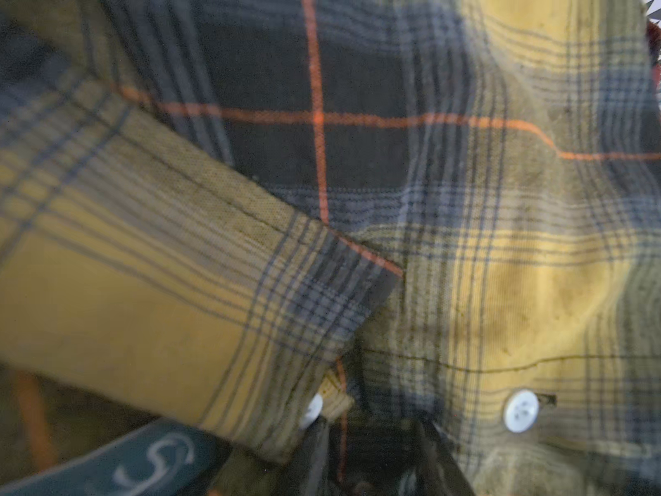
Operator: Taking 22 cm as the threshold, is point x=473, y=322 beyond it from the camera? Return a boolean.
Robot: False
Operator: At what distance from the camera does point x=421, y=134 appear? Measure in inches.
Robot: That's 3.3 in.
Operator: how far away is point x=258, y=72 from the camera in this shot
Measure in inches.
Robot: Its depth is about 2.8 in.
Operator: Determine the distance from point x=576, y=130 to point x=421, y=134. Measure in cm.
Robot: About 7.1 cm, straight-line.
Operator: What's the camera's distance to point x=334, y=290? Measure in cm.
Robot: Roughly 8.3 cm.
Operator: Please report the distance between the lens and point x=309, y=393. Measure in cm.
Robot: 8.3 cm.
